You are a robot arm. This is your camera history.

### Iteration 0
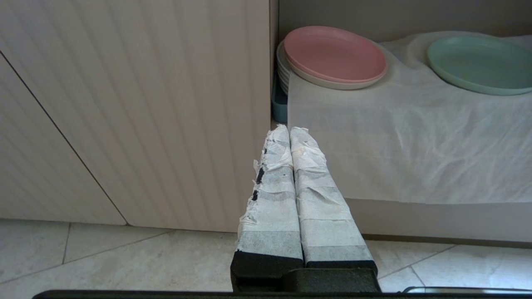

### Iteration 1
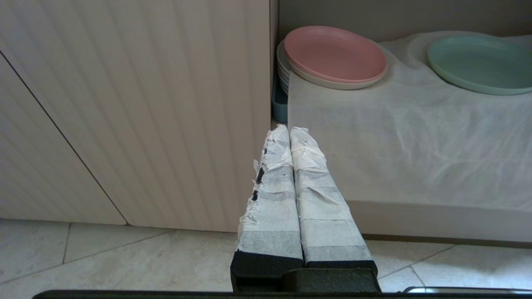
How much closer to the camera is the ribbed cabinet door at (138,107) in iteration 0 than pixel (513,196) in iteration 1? 9.8 cm
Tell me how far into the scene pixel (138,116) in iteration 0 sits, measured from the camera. 46.3 cm
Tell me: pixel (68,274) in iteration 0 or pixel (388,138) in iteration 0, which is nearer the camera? Pixel (388,138) in iteration 0
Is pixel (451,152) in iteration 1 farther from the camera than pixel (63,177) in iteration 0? No
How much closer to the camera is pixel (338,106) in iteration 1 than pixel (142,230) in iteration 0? 35.4 cm
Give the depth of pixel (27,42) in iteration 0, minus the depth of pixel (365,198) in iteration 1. -22.3 cm
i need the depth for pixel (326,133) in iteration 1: 48.8 cm
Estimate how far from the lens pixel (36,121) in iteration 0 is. 49.5 cm
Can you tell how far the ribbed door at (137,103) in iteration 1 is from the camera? 44.4 cm
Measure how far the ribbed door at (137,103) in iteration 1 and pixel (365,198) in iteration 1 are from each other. 49.8 cm
